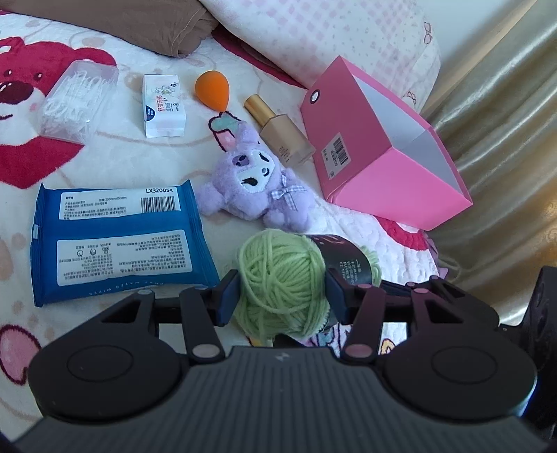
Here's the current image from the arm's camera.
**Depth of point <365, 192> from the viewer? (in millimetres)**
301

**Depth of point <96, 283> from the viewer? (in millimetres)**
119

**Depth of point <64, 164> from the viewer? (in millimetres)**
152

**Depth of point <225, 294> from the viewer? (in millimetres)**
107

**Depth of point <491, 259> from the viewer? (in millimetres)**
549

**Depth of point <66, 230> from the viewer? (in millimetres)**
121

